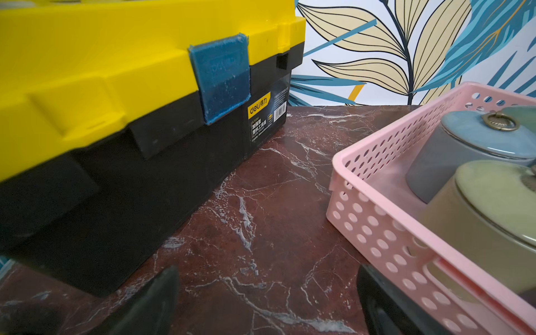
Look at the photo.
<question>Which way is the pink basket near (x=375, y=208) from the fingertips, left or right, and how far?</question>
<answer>It comes to 3.3 in to the right.</answer>
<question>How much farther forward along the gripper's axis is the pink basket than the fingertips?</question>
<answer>Close to 2.2 in.</answer>
